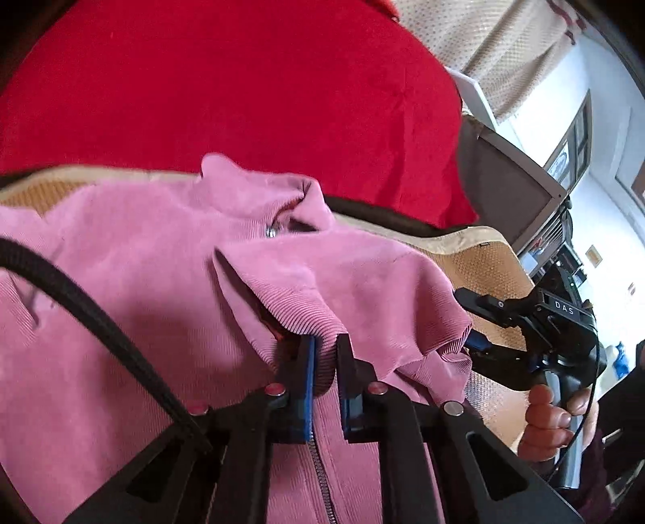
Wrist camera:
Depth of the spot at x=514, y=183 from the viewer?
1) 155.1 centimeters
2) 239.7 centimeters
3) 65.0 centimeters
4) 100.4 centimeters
3) 65.0 centimeters
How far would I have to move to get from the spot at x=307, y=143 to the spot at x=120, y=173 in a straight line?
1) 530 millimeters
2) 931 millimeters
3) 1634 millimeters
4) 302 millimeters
4) 302 millimeters
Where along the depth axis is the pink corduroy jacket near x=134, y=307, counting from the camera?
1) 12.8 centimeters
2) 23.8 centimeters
1) 12.8 centimeters
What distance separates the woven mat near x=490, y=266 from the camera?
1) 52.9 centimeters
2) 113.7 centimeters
1) 52.9 centimeters
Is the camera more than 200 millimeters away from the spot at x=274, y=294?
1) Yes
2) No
2) No
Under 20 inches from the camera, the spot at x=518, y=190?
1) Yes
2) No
2) No
